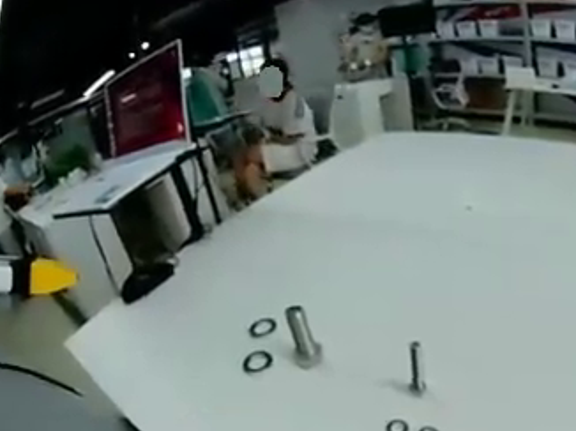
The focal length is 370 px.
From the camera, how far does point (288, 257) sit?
2.017 feet

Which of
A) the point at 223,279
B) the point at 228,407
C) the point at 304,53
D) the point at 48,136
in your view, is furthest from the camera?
the point at 304,53

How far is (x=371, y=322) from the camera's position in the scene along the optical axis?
408 mm

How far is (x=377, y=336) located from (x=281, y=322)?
0.127 meters

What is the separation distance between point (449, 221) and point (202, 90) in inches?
84.87

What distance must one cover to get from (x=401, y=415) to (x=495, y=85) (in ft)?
17.261

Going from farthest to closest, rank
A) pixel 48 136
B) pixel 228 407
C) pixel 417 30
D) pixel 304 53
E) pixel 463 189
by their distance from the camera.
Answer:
1. pixel 304 53
2. pixel 48 136
3. pixel 417 30
4. pixel 463 189
5. pixel 228 407

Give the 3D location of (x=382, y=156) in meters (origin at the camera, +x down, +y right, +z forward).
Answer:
(-0.176, 0.265, 1.047)

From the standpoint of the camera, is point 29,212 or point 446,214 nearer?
point 446,214

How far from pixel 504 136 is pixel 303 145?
1.597 meters

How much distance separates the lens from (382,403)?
298mm

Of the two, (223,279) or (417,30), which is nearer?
(223,279)

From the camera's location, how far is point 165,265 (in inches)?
26.70

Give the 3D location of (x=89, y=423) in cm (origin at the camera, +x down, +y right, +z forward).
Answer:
(24.1, -26.5, 37.3)

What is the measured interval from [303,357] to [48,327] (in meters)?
2.614

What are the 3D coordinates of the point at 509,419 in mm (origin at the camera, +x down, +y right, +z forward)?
(164, 184, 237)

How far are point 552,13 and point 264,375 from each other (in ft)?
17.965

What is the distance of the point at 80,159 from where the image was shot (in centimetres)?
350.7

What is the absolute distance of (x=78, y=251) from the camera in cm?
194.8

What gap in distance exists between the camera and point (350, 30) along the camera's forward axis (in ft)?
16.145

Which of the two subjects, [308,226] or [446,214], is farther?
[308,226]

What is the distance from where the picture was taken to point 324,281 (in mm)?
516

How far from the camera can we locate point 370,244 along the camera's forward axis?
580mm
